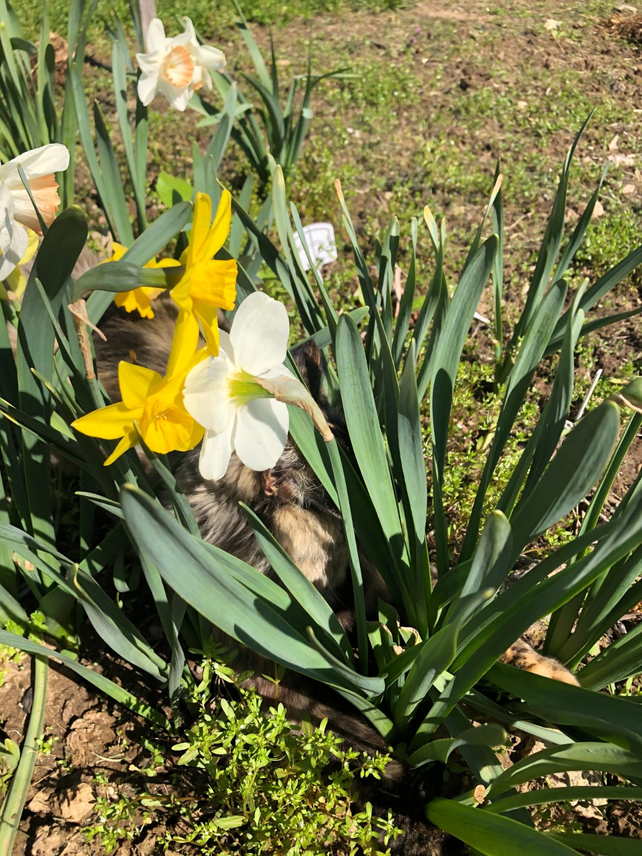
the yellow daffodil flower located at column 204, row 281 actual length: 7.5 cm
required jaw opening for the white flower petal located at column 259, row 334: 2.4 cm
